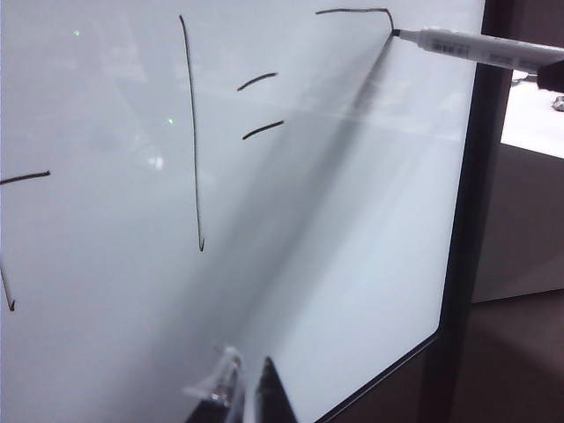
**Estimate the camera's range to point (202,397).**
It's about 28.6 cm away.

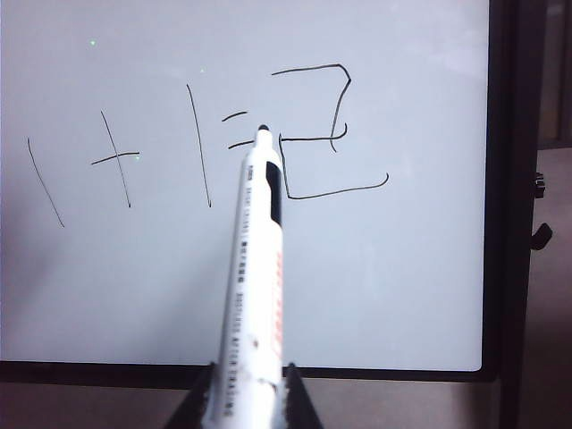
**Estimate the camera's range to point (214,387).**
It's about 8.7 cm away.

